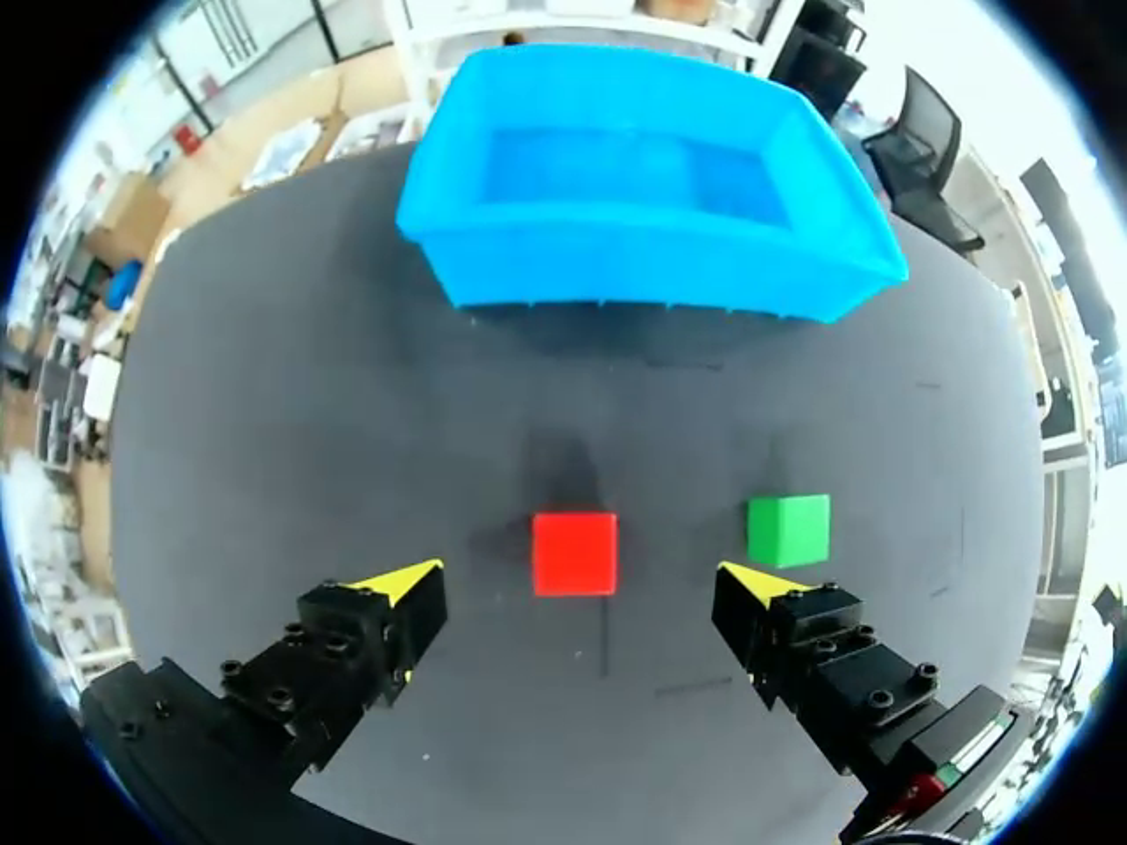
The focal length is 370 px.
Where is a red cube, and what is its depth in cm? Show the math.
Position in the image: (574, 550)
Opposite edges: (532, 554), (618, 554)
Size in the image = 618 - 532 = 86 px
True size: about 3.1 cm
Depth = focal length * true size / size in the image = 370 * 3.1 / 86 = 13.3 cm
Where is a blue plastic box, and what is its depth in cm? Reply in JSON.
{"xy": [645, 187], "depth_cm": 19.2}
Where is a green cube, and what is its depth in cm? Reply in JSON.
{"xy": [789, 529], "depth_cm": 13.6}
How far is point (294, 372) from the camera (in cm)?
15.9
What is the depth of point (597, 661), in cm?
14.8
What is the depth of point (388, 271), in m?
0.174
